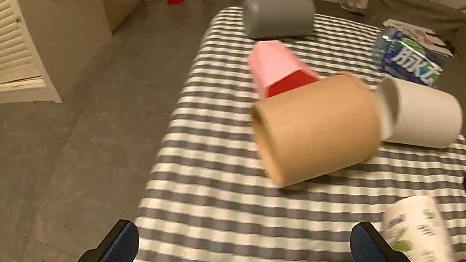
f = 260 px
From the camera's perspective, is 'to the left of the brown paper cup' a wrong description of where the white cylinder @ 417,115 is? yes
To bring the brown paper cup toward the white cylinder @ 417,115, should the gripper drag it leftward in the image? no
